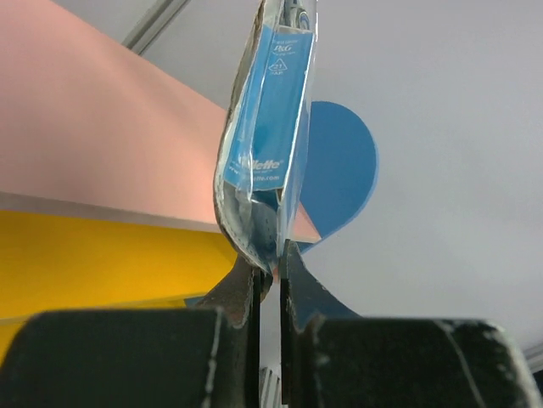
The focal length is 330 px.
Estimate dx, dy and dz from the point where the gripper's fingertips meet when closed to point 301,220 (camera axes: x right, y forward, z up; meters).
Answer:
(0.034, 0.280, -0.001)

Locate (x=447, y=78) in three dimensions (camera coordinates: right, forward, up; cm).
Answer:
(29.6, 56.8, 21.8)

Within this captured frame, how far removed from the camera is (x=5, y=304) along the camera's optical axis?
22.5 cm

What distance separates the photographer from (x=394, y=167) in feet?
2.072

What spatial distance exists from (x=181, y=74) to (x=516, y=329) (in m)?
0.891

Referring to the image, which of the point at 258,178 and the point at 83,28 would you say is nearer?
the point at 258,178

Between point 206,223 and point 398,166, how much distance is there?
19.25 inches

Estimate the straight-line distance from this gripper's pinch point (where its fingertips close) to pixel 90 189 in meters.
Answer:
0.098

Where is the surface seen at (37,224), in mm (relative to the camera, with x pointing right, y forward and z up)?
(-202, 278, -17)

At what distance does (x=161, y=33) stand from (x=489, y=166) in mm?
650

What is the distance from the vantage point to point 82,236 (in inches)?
12.07

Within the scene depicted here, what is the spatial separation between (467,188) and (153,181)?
60.8 cm

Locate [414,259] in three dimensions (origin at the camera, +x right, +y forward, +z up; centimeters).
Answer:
(29.1, 69.9, -11.5)

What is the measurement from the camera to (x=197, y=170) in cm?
27.5

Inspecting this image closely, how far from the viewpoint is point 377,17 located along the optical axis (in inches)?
21.70

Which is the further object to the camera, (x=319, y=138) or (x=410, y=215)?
(x=410, y=215)

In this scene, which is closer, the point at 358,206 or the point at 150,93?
the point at 150,93

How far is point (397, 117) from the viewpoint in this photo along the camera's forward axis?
0.600 meters

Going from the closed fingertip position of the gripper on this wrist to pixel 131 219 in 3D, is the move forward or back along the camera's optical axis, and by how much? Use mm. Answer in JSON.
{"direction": "forward", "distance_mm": 39}

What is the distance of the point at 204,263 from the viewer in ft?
1.420

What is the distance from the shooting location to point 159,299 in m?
0.340

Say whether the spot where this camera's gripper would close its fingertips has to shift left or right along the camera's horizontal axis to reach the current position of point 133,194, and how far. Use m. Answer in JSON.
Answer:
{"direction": "left", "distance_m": 0.082}

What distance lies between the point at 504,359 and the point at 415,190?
2.175 feet

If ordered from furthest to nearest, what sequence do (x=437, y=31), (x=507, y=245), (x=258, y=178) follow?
(x=507, y=245), (x=437, y=31), (x=258, y=178)

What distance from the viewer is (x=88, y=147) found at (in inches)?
7.27

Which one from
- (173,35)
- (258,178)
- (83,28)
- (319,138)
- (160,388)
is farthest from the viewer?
(173,35)

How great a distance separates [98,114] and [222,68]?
0.438 metres
